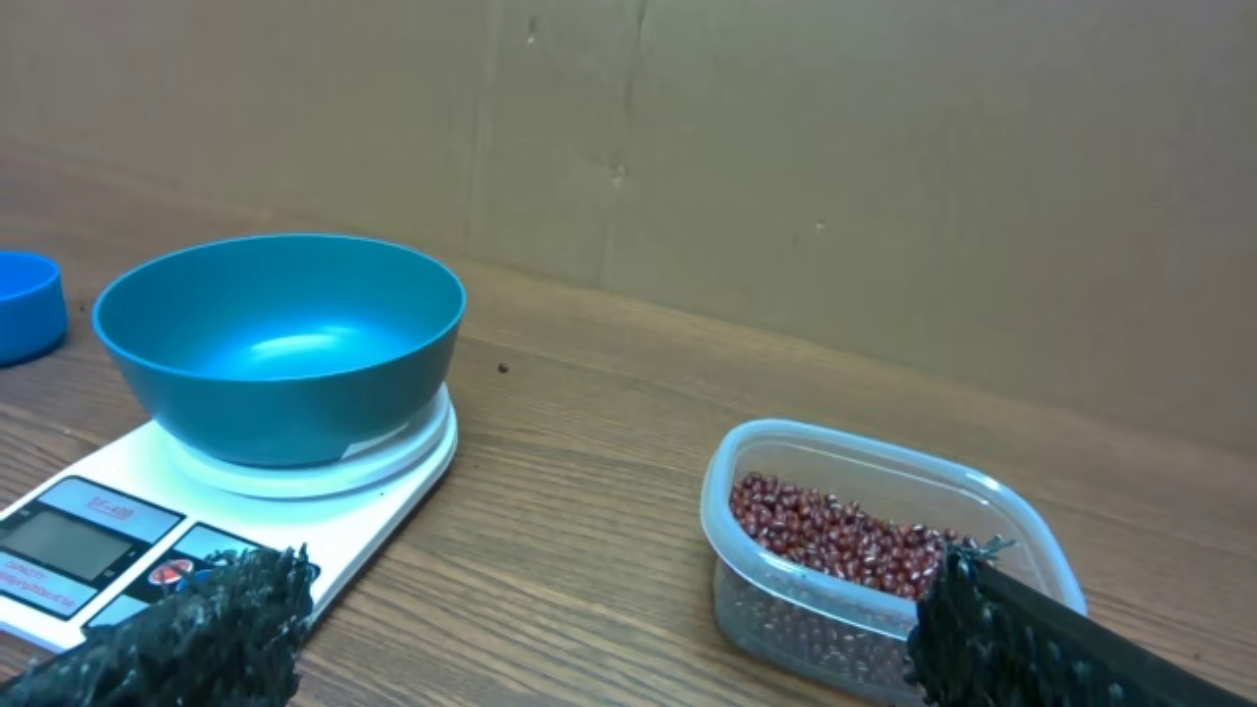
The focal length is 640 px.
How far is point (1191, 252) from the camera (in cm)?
49.8
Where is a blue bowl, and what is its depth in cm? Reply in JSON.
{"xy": [277, 334], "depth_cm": 38.7}
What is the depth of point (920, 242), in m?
0.550
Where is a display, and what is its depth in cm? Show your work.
Position in the image: (54, 539)
Edges: (55, 568), (74, 521)
Size in pixels = sqrt((74 - 55)^2 + (568 - 521)^2) = 51 px
Physical size ≈ 2.2 cm
Distance = focal length * physical size / size in pixels = 640 * 2.2 / 51 = 27.6 cm
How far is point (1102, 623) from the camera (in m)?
0.344
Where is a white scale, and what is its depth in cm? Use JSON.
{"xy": [120, 527], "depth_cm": 28.1}
